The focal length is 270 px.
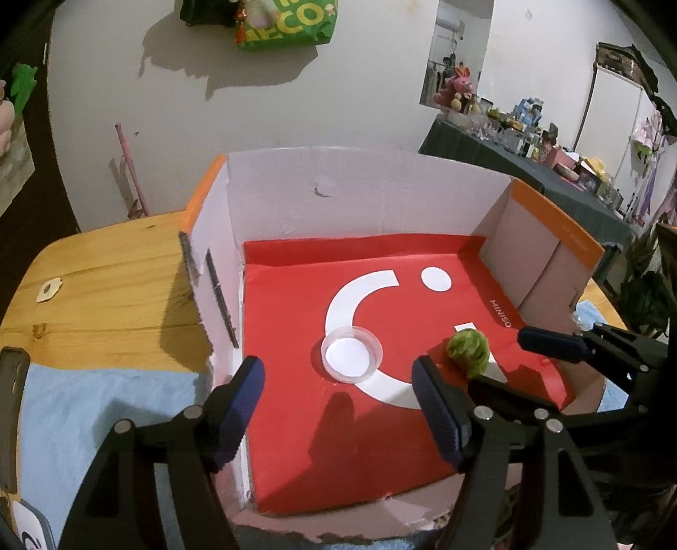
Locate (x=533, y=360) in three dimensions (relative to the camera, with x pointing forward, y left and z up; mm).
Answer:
(179, -174, -73)

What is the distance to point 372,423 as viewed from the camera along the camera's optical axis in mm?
144

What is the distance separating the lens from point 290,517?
92 mm

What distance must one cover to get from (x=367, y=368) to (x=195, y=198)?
0.15m

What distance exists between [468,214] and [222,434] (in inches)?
10.96

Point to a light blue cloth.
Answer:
(99, 416)

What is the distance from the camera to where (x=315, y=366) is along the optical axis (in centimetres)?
17.1

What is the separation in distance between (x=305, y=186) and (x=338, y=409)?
165mm

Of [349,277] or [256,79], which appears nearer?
[349,277]

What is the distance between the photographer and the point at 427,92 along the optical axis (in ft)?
2.99

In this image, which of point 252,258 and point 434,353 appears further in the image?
point 252,258

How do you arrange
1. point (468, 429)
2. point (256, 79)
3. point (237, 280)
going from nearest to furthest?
point (468, 429)
point (237, 280)
point (256, 79)

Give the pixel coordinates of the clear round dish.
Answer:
(351, 354)

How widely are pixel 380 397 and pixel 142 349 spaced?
0.19 metres

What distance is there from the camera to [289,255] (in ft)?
0.76

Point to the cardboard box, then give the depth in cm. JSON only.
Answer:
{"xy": [359, 195], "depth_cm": 21.8}

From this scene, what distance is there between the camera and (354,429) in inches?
5.52

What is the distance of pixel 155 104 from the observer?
0.69 metres

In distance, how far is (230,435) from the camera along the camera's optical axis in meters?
0.07

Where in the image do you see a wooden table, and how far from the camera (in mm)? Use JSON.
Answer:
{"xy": [112, 268], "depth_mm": 224}

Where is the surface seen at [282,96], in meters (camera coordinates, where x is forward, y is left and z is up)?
(0.836, 0.215, 0.696)
